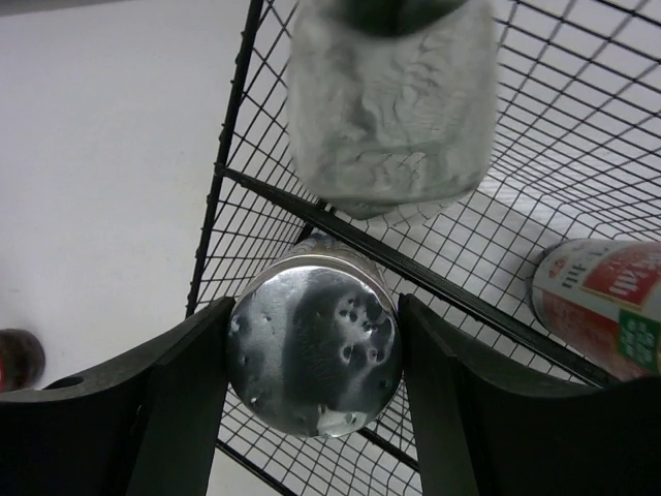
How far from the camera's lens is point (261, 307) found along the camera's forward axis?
4.95 inches

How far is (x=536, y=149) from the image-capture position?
0.300m

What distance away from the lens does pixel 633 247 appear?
165mm

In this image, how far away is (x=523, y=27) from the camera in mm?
305

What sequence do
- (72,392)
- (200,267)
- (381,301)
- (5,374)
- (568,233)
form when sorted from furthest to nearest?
(5,374)
(568,233)
(200,267)
(381,301)
(72,392)

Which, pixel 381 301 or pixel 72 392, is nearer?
pixel 72 392

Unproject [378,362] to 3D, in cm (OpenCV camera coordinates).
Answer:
(1.4, 3.3, 12.2)

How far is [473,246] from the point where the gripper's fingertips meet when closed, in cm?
19.3

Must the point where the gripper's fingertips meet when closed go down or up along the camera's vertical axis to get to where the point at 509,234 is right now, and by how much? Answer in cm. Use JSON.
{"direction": "up", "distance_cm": 3.2}

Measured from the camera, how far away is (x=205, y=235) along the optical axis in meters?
0.165

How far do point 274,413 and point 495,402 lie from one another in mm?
83

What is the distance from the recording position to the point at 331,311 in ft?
0.403

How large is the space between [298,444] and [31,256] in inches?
12.30

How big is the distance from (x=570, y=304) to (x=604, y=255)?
26 mm

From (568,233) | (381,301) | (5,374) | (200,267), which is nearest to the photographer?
(381,301)

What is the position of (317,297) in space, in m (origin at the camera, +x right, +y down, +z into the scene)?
(-0.005, 0.014, 0.124)

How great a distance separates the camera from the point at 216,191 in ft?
0.503

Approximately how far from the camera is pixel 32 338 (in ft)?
1.274

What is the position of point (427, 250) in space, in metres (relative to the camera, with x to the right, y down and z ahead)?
(0.073, 0.000, 0.315)

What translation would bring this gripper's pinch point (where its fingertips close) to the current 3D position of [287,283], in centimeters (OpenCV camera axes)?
(-0.9, -0.9, -2.4)

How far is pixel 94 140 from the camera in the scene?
0.379 metres

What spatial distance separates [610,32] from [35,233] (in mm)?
521

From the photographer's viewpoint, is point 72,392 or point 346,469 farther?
point 346,469

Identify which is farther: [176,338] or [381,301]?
[381,301]

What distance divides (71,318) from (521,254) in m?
0.401

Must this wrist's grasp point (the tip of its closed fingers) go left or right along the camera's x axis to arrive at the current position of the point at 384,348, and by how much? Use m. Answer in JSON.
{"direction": "right", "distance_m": 0.021}

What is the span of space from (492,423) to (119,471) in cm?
6.2
